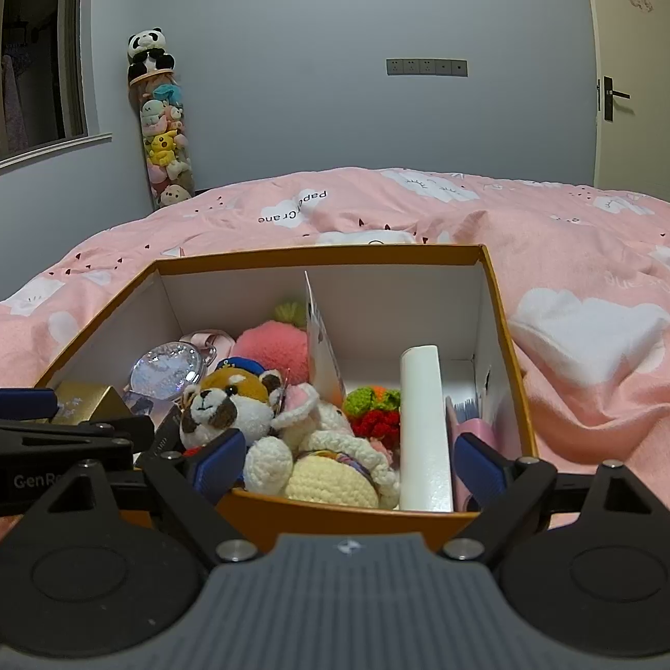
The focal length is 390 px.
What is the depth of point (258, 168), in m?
2.014
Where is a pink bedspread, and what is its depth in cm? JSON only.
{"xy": [641, 361], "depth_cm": 22.8}
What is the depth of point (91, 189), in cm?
149.0
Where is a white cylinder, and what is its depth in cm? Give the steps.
Location: (425, 428)
Edges: (400, 428), (447, 428)
Apparent size = 447 - 400 = 47 px
Actual size ≈ 2.8 cm
Distance = focal length × actual size / apparent size = 390 × 2.8 / 47 = 23.2 cm
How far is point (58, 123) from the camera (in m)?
1.348
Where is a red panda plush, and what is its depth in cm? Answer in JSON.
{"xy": [226, 402], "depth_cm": 22.6}
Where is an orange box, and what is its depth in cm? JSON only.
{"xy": [325, 253], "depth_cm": 30.2}
